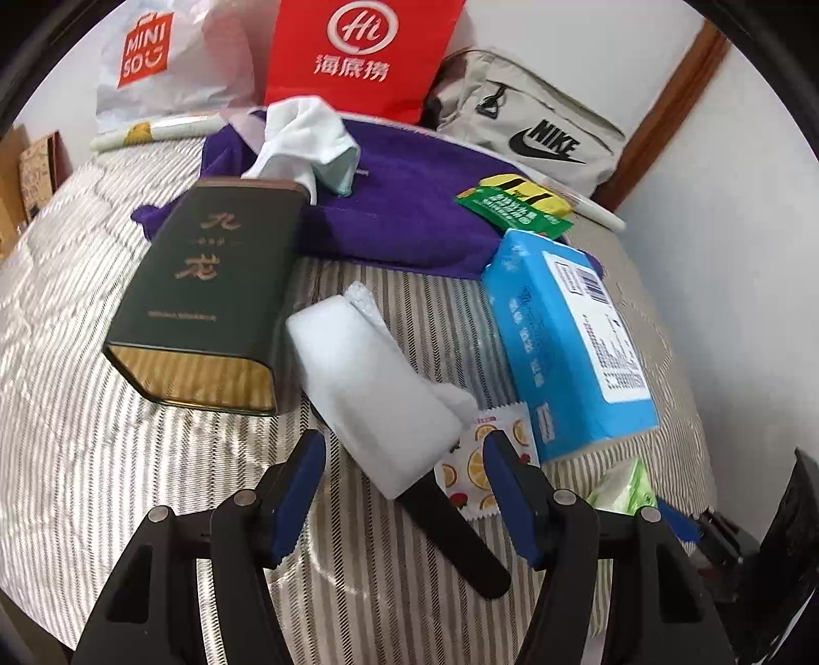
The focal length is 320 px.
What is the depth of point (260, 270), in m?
0.117
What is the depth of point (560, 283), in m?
0.186
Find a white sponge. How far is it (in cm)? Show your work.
Location: (396, 428)
Edges: (301, 311), (431, 469)
Apparent size = √((431 - 301)² + (469 - 311)²) = 205 px
Actual size ≈ 8.7 cm
Depth = focal length · actual size / apparent size = 320 · 8.7 / 205 = 13.6 cm
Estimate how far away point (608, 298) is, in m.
0.204
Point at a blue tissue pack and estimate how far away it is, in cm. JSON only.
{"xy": [578, 375], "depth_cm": 15.2}
